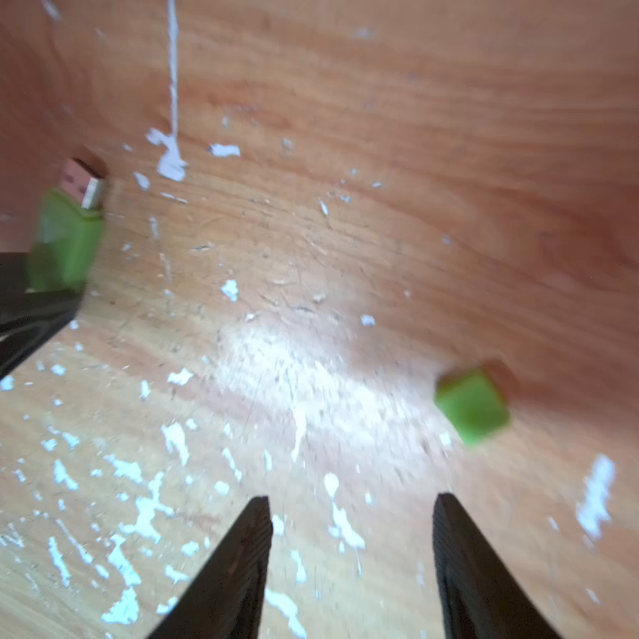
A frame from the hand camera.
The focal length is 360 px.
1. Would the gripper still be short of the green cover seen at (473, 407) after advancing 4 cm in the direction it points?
no
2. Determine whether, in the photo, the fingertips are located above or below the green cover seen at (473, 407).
below
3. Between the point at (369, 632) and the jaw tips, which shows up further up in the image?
the jaw tips
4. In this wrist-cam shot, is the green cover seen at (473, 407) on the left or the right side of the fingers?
right
